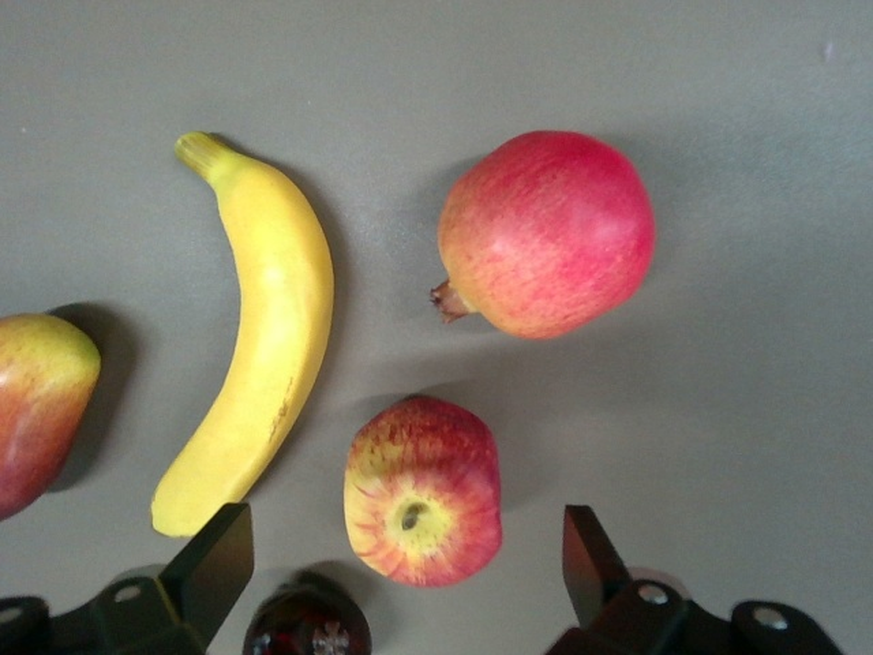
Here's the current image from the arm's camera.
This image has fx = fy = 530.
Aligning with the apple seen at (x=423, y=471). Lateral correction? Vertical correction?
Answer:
right 0.4 cm / up 0.8 cm
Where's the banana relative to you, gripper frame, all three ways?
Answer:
left 5.7 cm / up 9.9 cm / forward 5.7 cm
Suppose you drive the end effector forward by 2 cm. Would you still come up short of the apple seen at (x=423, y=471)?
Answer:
yes
